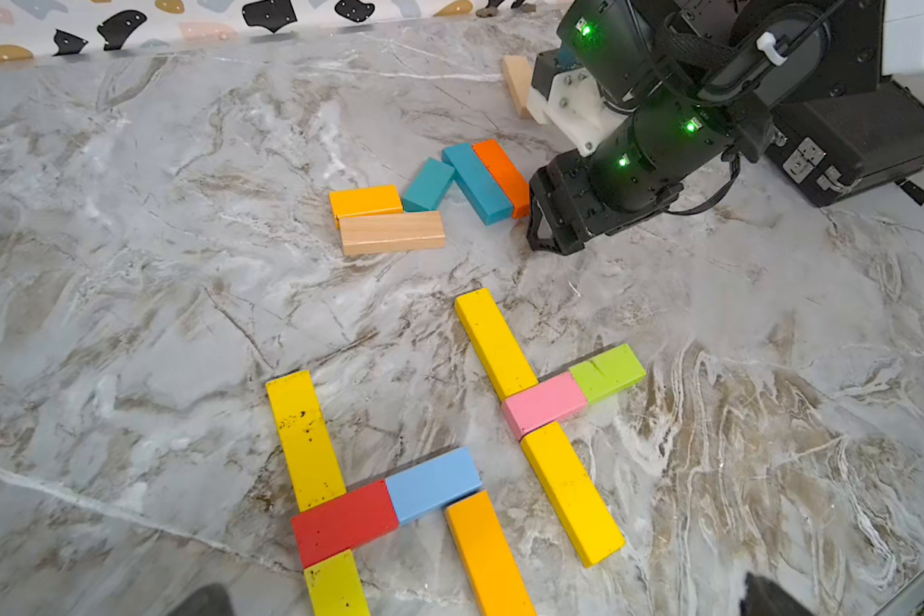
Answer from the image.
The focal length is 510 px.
> What distance separates the red block at <345, 522> from the camera? Reply in plain English.
Depth: 317 mm.
